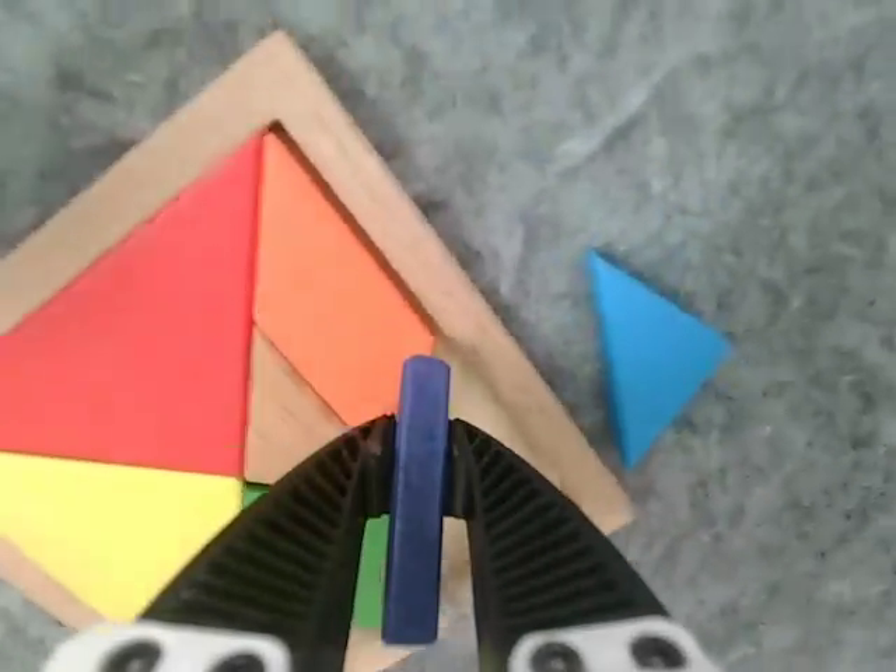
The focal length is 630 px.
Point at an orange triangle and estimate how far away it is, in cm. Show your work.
Pixel: (322, 282)
Edge pixels: (259, 329), (369, 242)
Size in pixels = sqrt((369 - 259)**2 + (329 - 242)**2) = 140 px
True size ~ 2.9 cm
Depth = focal length * true size / size in pixels = 630 * 2.9 / 140 = 13.1 cm
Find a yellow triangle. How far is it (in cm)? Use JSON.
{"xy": [114, 532], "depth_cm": 13.9}
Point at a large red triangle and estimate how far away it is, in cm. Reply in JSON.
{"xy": [140, 364], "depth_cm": 13.0}
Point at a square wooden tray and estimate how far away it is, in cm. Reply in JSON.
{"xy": [338, 160], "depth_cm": 11.9}
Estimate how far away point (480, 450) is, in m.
0.118
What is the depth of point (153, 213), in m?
0.121
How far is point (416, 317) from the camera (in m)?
0.132
